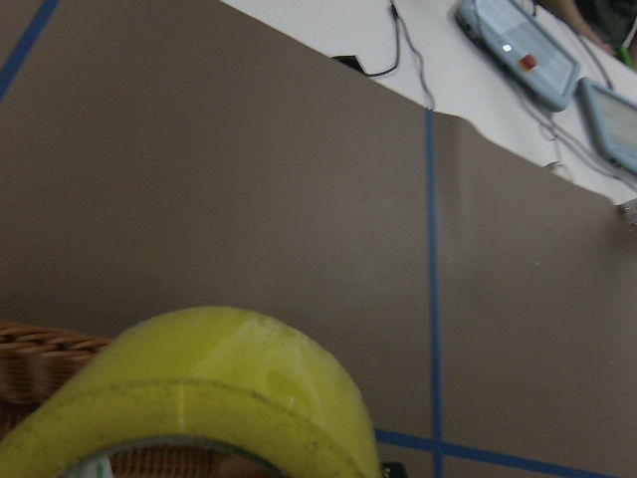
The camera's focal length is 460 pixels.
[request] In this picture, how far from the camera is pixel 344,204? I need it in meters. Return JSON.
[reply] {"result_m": 0.377}
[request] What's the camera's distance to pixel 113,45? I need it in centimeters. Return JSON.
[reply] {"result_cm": 35.7}
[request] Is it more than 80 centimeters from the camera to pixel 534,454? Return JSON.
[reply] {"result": false}
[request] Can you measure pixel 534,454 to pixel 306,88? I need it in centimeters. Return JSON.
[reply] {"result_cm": 35.4}
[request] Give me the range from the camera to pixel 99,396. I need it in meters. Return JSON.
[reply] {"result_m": 0.100}
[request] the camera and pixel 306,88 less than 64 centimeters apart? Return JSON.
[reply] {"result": true}
